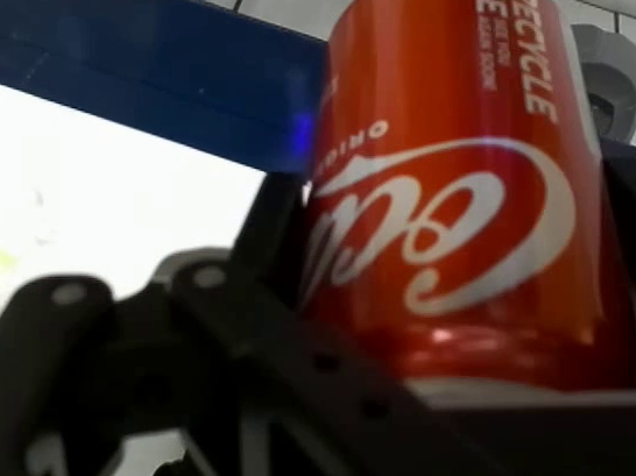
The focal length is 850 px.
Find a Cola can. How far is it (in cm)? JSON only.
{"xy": [461, 246], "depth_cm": 13.0}
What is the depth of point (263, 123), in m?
0.31
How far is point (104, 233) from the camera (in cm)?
34.9
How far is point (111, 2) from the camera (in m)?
0.34
